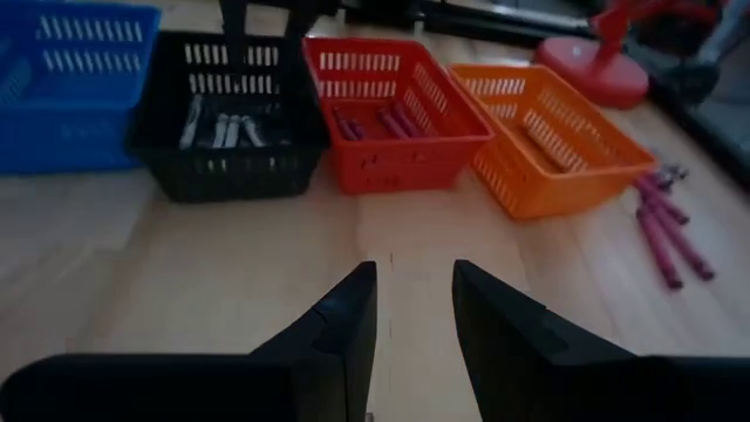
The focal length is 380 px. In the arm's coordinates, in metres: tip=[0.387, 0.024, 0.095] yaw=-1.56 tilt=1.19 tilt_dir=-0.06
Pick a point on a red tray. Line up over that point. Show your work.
Red tray: at (387, 106)
Where the gripper would land: (363, 410)
Error right in the picture ≈ 0.010 m
Error up in the picture ≈ 0.268 m
Picture right, in the arm's axes = (cos(yaw), sin(yaw)) = (cos(-1.56), sin(-1.56)) = (0.011, -1.000)
Picture up, in the arm's axes = (-sin(yaw), cos(yaw)) = (1.000, 0.011)
Move = error right × picture right + error up × picture up = 0.010 × (0.011, -1.000) + 0.268 × (1.000, 0.011) = (0.268, -0.007) m
Target = tip + move = (0.387, 0.024) + (0.268, -0.007) = (0.655, 0.017) m
Length of the move = √(0.268² + (-0.007)²) = 0.268 m
Already lined up (within 0.02 m)? 0.268 ≥ 0.02, so no
